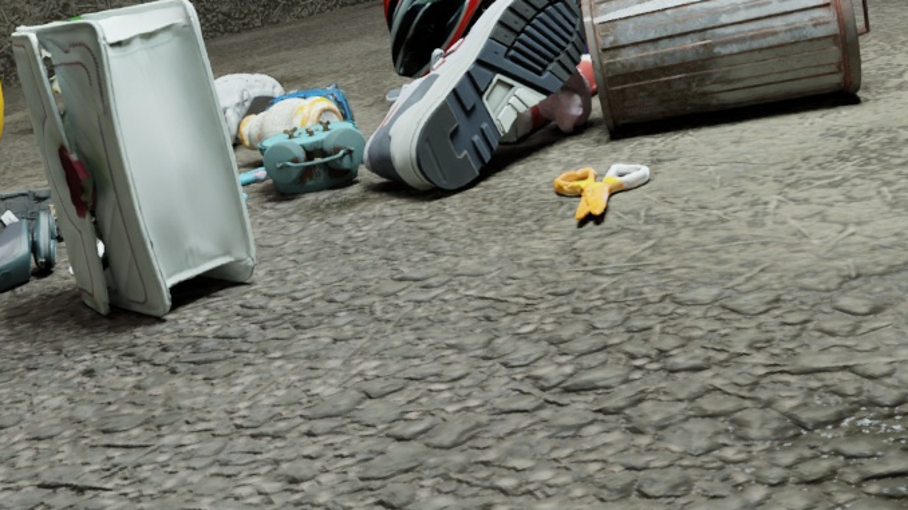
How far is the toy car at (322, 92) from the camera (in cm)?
131.2
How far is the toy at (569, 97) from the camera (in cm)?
108.7
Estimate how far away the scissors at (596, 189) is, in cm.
82.8
